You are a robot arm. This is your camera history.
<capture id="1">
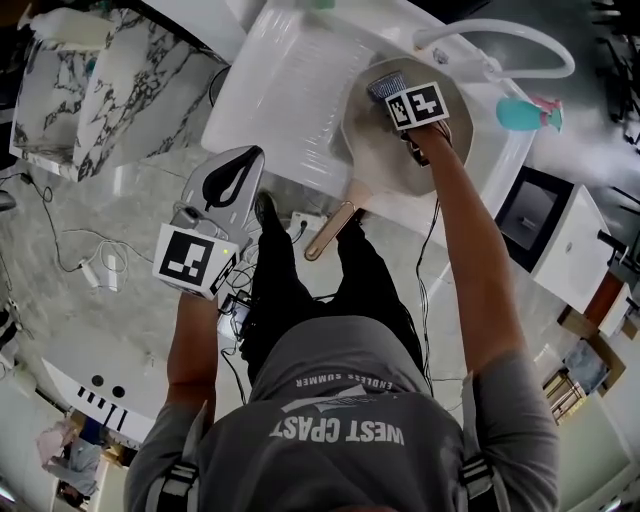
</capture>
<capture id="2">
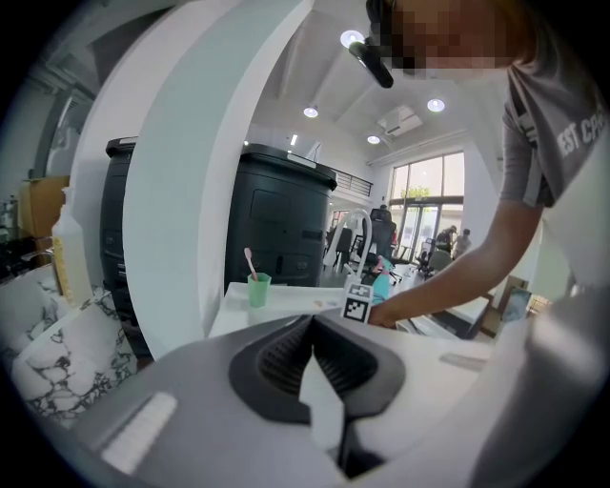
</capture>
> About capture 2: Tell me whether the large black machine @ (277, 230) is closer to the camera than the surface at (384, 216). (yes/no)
Yes
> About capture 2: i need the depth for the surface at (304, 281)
73.8 cm
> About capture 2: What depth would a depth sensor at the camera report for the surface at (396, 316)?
28.5 cm
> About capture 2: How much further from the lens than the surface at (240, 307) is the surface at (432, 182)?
380.5 cm
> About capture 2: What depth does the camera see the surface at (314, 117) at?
479.1 cm
